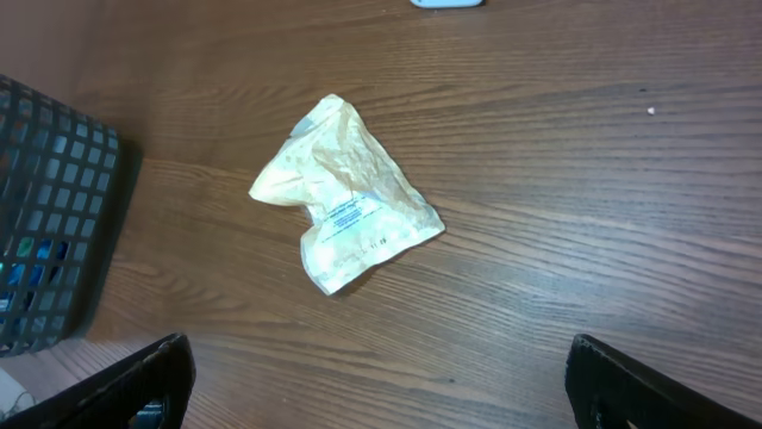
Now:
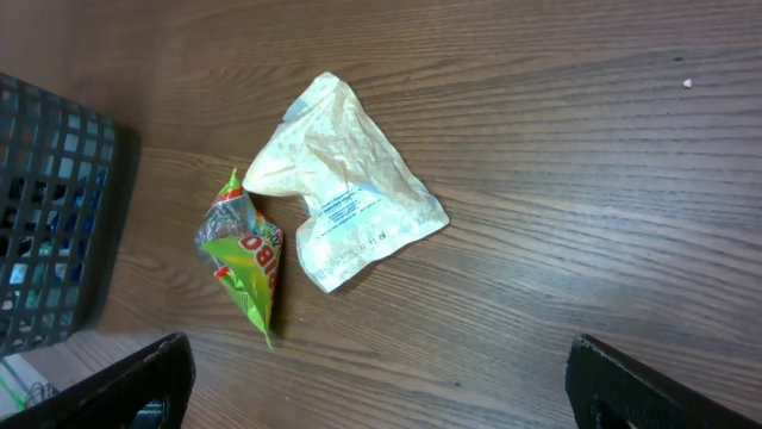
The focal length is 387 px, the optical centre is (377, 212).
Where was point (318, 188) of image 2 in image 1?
[324, 197]
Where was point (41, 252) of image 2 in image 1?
[39, 253]
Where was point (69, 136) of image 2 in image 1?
[76, 144]
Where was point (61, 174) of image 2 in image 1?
[65, 179]
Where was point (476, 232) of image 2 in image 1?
[470, 239]
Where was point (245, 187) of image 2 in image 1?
[253, 196]
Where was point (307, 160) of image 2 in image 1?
[315, 171]
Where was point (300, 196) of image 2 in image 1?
[304, 206]
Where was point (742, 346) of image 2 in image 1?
[702, 336]
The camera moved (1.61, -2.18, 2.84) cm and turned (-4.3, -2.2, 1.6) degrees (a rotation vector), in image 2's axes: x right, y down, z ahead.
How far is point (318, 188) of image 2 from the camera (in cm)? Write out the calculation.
In image 1: (324, 197)
Lens distortion: small
Corrected for the turn = (324, 197) rotated by (4.3, 2.2, -1.6) degrees = (338, 169)
Disparity in x = 338 - 318 = 20 px
Pixels from centre = 338 - 377 = -39 px
Depth = (focal length * move right - pixels from centre * move ahead) / disparity = (387 * 1.61 - (-39) * 2.84) / 20 = (623.07 - (-110.76)) / 20 = 733.83 / 20 = 36.7 cm
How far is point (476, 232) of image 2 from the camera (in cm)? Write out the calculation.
In image 1: (470, 239)
Lens distortion: small
Corrected for the turn = (470, 239) rotated by (4.3, 2.2, -1.6) degrees = (486, 207)
Disparity in y = 207 - 232 = -25 px
Pixels from centre = 207 - 212 = -5 px
Depth = (focal length * move down - pixels from centre * move ahead) / disparity = (387 * (-2.18) - (-5) * 2.84) / (-25) = (-843.66 - (-14.2)) / (-25) = -829.46 / (-25) = 33.2 cm
